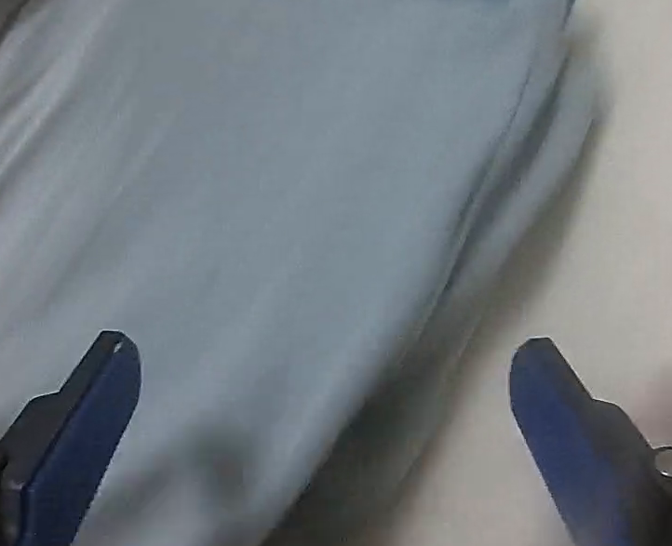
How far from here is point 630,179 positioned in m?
0.174

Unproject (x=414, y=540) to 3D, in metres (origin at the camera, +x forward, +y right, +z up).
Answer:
(0.149, 0.022, -0.077)

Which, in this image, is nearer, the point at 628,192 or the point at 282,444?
the point at 282,444

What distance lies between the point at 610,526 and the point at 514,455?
0.276ft

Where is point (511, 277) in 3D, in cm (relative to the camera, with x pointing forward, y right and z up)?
(17.7, 5.6, -0.2)

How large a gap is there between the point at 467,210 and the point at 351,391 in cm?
6.1

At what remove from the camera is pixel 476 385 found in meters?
0.166

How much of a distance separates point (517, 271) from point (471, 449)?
0.058 meters

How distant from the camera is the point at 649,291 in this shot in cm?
15.5

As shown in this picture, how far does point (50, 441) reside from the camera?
0.247 ft

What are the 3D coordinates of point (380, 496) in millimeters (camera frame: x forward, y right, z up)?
(157, 13, -65)

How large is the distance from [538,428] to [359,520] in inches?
2.98

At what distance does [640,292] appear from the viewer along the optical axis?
0.511ft

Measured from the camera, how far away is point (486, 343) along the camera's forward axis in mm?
171

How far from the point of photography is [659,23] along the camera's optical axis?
0.198 metres

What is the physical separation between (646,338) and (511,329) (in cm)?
4.2

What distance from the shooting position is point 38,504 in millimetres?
67

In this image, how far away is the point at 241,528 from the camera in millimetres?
141

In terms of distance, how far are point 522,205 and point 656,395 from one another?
2.77 inches

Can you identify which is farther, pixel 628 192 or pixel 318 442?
pixel 628 192
